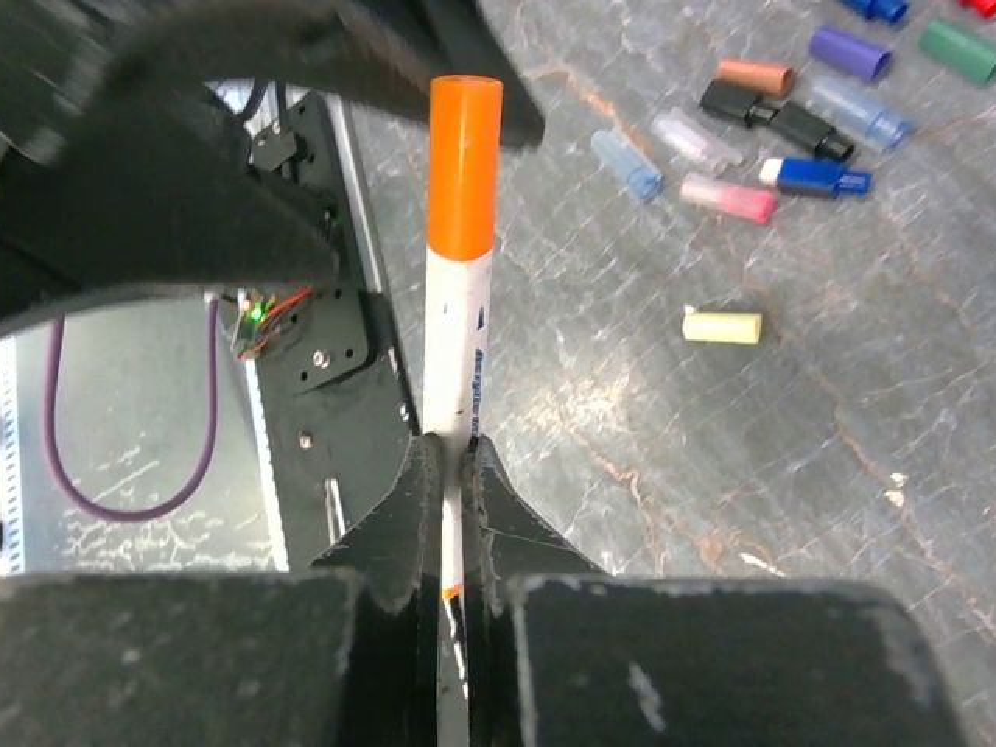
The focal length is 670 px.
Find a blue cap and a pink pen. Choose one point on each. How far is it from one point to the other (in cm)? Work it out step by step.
Blue cap: pixel (848, 105), depth ≈ 26.7 cm
Pink pen: pixel (749, 203), depth ≈ 28.7 cm
Gap across the image ≈ 4.7 cm
Depth gap = 28.7 - 26.7 = 2.0 cm
Distance = √(gap across the image² + depth gap²) = √(4.7² + 2.0²) = 5.1 cm
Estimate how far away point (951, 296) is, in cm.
25.1
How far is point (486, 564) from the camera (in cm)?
8.0
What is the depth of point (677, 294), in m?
0.309
